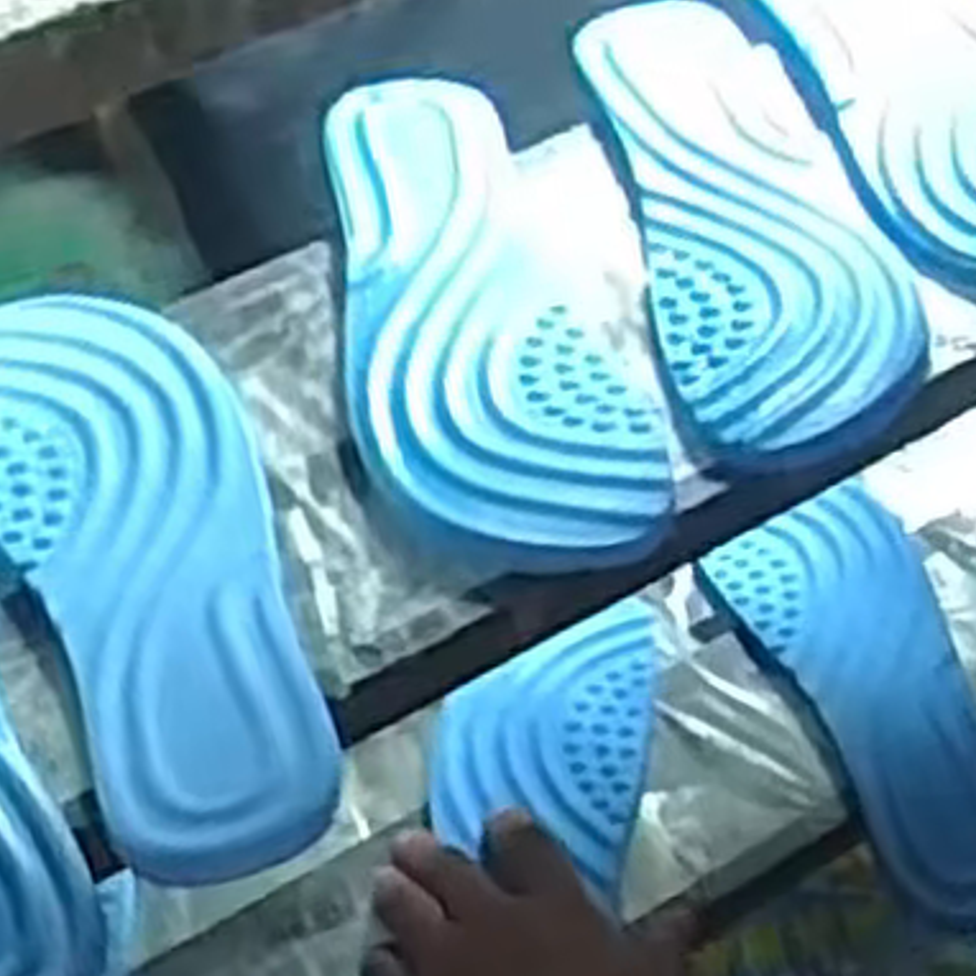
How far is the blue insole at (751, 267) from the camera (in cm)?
62.7
